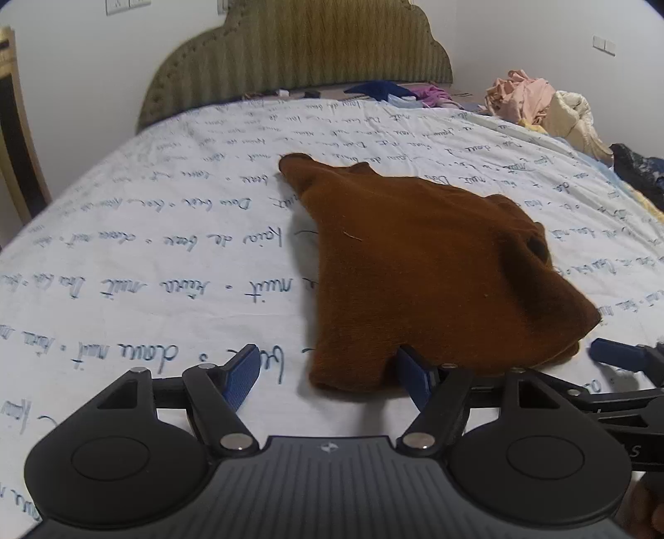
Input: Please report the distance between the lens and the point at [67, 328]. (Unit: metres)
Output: 0.182 m.
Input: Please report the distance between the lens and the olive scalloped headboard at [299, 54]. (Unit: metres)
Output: 1.122 m.
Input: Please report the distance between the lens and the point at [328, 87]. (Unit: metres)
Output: 1.272 m.
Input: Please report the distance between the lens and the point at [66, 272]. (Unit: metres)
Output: 0.221 m.
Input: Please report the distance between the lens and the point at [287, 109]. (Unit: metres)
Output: 0.597 m.
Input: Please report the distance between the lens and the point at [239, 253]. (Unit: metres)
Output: 0.263 m.
